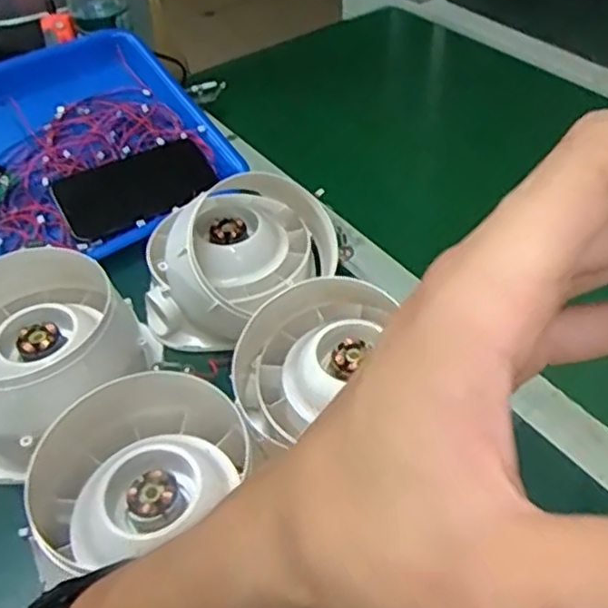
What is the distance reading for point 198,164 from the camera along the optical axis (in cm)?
67.6

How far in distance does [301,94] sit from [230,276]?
0.430 m

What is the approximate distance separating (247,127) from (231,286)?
0.387m

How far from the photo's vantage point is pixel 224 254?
0.517 m

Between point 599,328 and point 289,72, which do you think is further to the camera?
point 289,72

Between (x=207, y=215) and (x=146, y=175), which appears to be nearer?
(x=207, y=215)

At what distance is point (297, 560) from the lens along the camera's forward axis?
15.9cm

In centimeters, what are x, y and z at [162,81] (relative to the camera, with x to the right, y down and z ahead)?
(-15.2, -24.0, 71.5)

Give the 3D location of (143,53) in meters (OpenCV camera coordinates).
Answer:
(-0.173, -0.272, 0.718)

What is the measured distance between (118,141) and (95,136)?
2.2 cm

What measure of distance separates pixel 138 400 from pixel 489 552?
339mm

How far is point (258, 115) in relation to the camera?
839 millimetres

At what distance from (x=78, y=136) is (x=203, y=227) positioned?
0.687ft

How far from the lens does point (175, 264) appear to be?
0.492m

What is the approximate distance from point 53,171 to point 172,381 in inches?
12.03

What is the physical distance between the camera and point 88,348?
1.392 ft

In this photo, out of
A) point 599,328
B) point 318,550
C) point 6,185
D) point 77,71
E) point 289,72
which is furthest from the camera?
point 289,72

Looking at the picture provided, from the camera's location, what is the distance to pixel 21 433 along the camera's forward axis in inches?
16.81

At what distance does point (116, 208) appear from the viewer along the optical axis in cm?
65.9

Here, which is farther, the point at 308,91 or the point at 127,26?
the point at 308,91

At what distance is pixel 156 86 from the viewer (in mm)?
716

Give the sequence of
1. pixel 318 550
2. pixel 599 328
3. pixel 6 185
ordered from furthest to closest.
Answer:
pixel 6 185
pixel 599 328
pixel 318 550

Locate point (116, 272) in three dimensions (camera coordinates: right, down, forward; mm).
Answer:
(-160, -28, 588)
